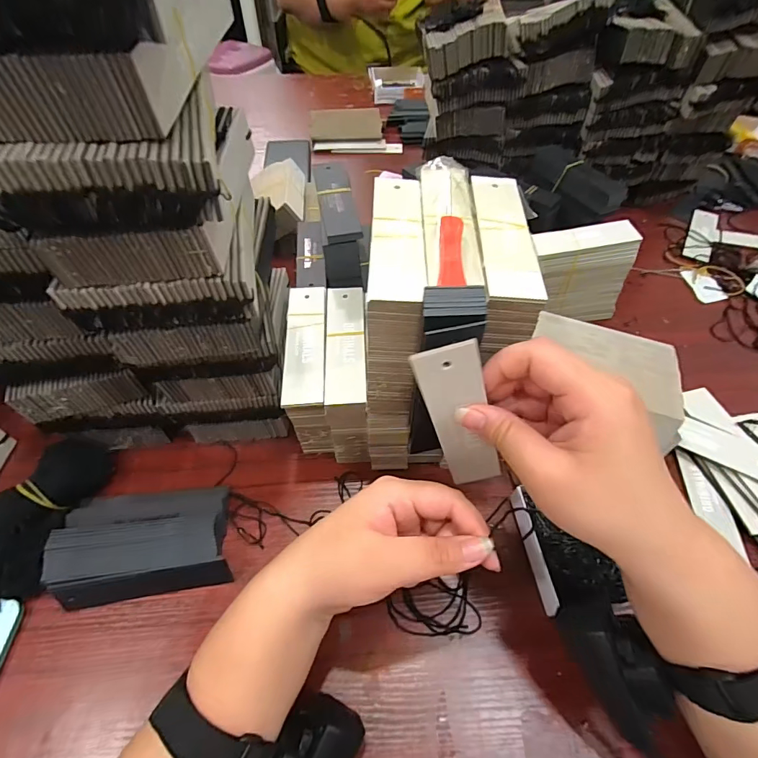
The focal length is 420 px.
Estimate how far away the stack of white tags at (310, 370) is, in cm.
39.3
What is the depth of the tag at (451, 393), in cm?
24.3
